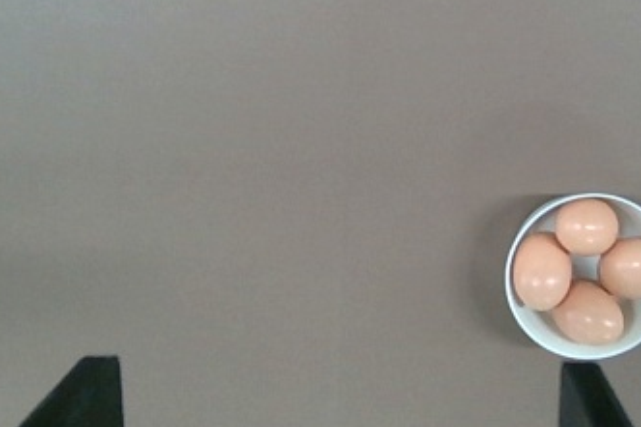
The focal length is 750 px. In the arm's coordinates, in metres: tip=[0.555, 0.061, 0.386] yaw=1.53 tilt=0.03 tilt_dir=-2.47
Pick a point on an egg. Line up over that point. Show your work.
Egg: pixel (539, 265)
Where the gripper would land: (388, 138)
Error right in the picture ≈ 0.105 m
Error up in the picture ≈ -0.084 m
Picture right, in the arm's axes = (cos(yaw), sin(yaw)) = (cos(1.53), sin(1.53)) = (0.041, 0.999)
Picture up, in the arm's axes = (-sin(yaw), cos(yaw)) = (-0.999, 0.041)
Move = error right × picture right + error up × picture up = 0.105 × (0.041, 0.999) + (-0.084) × (-0.999, 0.041) = (0.088, 0.101) m
New position = tip + move = (0.555, 0.061) + (0.088, 0.101) = (0.643, 0.162) m
Length of the move = √(0.088² + 0.101²) = 0.134 m
Lined up to begin with (within 0.02 m)? 0.134 ≥ 0.02, so no
